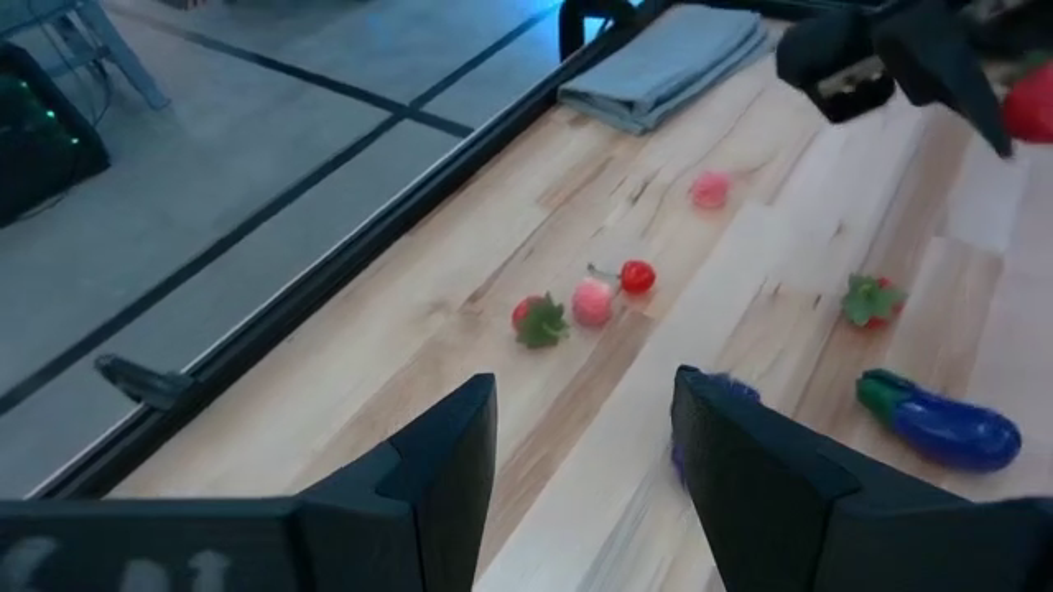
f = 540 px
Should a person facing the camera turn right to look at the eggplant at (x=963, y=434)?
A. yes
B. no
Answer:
B
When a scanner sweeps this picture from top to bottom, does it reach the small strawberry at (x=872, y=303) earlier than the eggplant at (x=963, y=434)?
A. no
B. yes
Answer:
B
